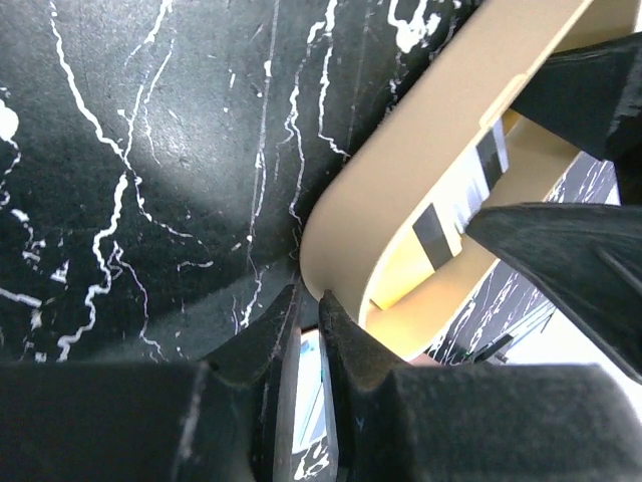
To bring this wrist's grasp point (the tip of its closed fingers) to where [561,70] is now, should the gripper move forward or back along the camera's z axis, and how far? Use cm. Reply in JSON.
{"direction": "forward", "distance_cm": 1.9}

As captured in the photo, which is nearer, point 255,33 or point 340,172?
point 255,33

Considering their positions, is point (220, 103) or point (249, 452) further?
point (220, 103)

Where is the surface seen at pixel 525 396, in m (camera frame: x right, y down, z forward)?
(0.017, 0.013, 0.032)

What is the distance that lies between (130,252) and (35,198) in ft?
0.098

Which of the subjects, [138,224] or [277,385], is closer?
[277,385]

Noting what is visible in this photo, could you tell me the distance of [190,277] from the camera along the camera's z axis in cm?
13.7

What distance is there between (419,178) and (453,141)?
0.017m

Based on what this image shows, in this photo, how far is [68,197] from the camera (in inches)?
3.91

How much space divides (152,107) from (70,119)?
2.0 centimetres

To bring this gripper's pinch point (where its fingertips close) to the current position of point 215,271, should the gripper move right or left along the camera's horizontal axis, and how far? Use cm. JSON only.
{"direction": "left", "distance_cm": 3.4}

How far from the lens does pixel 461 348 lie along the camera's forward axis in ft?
1.390

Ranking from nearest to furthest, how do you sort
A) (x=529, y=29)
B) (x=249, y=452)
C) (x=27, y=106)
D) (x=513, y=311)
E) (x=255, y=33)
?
(x=249, y=452) < (x=27, y=106) < (x=255, y=33) < (x=529, y=29) < (x=513, y=311)

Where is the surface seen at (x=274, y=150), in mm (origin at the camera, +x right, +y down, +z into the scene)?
(-13, -32, 134)

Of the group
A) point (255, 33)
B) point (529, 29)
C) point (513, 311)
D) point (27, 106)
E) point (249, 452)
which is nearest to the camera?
point (249, 452)

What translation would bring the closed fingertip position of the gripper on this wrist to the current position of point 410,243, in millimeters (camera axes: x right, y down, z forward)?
(47, -19, 35)

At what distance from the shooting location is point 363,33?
0.135 meters

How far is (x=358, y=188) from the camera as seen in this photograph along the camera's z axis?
13.7 cm

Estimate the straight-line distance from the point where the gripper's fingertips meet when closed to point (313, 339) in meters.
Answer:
0.060

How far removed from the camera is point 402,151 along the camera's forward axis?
0.443 feet

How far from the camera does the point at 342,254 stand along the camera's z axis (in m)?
0.135

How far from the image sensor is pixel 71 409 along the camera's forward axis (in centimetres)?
3.2

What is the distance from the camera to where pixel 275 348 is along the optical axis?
0.281 ft

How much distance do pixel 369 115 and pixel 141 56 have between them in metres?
0.089

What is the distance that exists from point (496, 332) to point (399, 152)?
1.443 feet

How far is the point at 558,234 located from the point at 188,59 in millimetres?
118

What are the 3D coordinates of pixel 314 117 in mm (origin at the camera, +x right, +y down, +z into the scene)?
(0, -44, 139)
